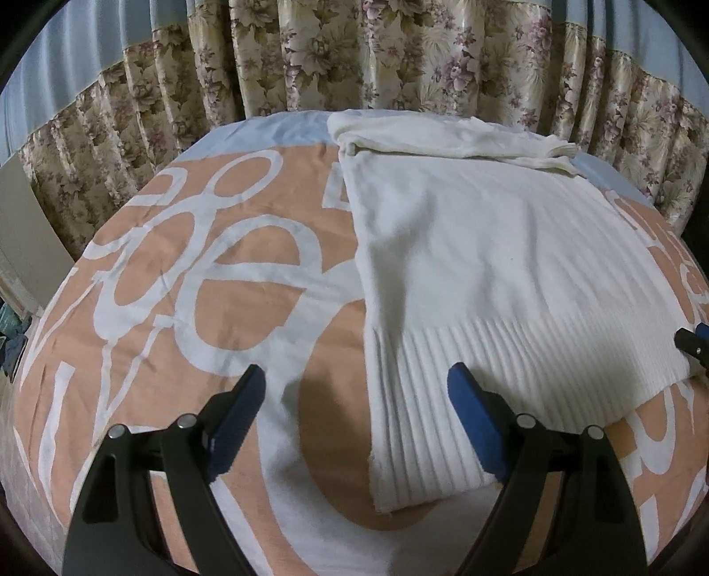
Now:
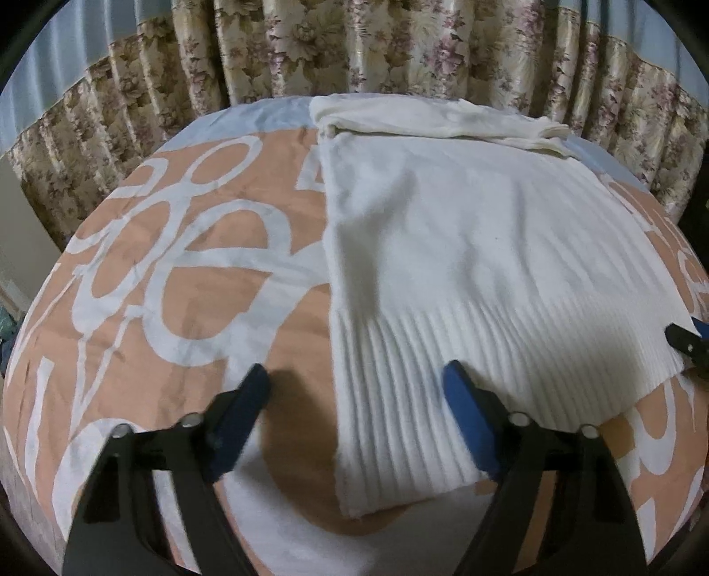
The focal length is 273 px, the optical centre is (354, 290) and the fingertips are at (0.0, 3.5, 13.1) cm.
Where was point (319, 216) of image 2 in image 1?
[347, 236]
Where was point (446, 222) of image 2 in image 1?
[466, 244]
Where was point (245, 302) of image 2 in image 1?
[282, 317]
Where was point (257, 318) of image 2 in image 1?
[294, 332]
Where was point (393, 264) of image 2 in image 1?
[419, 284]
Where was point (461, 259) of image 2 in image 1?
[479, 279]
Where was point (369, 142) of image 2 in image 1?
[389, 162]
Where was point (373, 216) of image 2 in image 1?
[400, 238]
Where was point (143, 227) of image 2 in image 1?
[167, 237]
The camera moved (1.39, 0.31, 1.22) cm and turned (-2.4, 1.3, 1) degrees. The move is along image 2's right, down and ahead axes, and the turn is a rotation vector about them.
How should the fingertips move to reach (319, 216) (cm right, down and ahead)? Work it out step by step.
Same point in image 1: (347, 236)
Lens distortion: small
Corrected for the turn = (347, 236) rotated by (2.4, -1.3, -1) degrees = (340, 224)
Disparity in x = 340 - 319 = 21 px
Pixels from centre = 340 - 354 = -14 px
Depth = (focal length · move right - pixels from centre · move ahead) / disparity = (273 · 1.39 - (-14) · 1.22) / 21 = (379.47 - (-17.08)) / 21 = 396.55 / 21 = 18.9 cm
Right of the camera ≈ -2.5 cm
Down from the camera ≈ -5.3 cm
From the fingertips = (right, down, depth) - fingertips = (-2.5, -5.3, 18.9) - (0.0, 3.5, 13.1) = (-2.5, -8.8, 5.8) cm
Between the fingers? no
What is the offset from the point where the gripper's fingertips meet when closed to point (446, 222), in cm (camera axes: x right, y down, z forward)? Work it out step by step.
Same point in image 1: (466, 244)
Lens distortion: too large to triangulate
Estimated depth ≈ 17.9 cm
Right of the camera ≈ 6.4 cm
Down from the camera ≈ -4.8 cm
From the fingertips = (right, down, depth) - fingertips = (6.4, -4.8, 17.9) - (0.0, 3.5, 13.1) = (6.4, -8.3, 4.8) cm
Between the fingers? no
